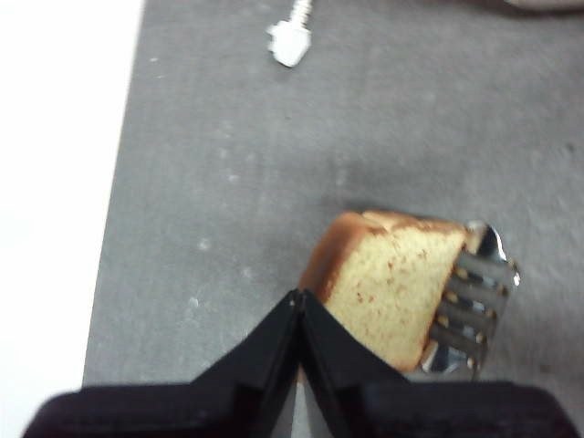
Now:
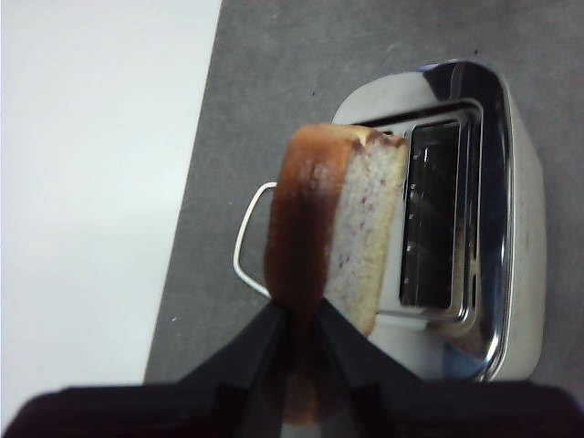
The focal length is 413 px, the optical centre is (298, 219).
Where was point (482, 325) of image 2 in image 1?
out of view
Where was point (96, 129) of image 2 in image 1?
out of view
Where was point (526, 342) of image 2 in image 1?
out of view
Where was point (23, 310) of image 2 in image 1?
out of view
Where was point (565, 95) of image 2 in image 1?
out of view
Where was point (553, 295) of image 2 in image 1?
out of view
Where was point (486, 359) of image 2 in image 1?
out of view
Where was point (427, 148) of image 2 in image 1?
out of view
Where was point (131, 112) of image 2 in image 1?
out of view
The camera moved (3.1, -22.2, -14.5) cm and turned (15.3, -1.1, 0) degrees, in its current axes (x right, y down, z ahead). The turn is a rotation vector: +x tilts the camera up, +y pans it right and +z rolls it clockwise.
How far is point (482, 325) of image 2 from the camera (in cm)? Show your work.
Match in image 1: out of view, so can't triangulate
Depth by eye ≈ 27.1 cm
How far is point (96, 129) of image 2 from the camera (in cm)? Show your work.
Match in image 1: out of view, so can't triangulate
Depth by eye ≈ 68.5 cm
